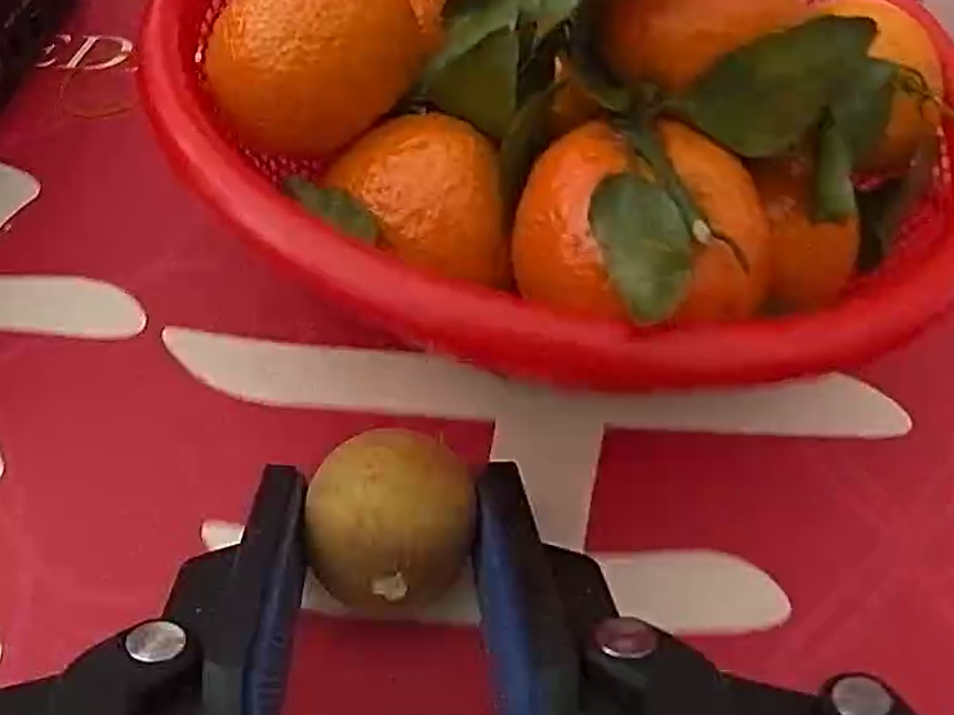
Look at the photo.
Operator: Let's figure out how wide the small yellow-green fruit is.
Robot: About 2.4 cm, judging by the image.
Operator: What's the range from the camera to the small yellow-green fruit?
Robot: 10.3 cm.
